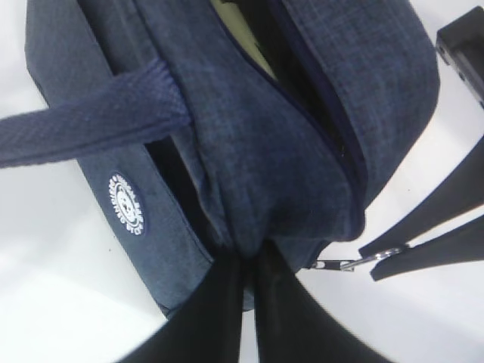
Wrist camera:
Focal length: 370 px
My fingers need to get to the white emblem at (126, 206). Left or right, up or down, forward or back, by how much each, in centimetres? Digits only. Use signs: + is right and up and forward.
-4.9, +1.0, +3.3
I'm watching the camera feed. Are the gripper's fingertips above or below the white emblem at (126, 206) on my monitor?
below
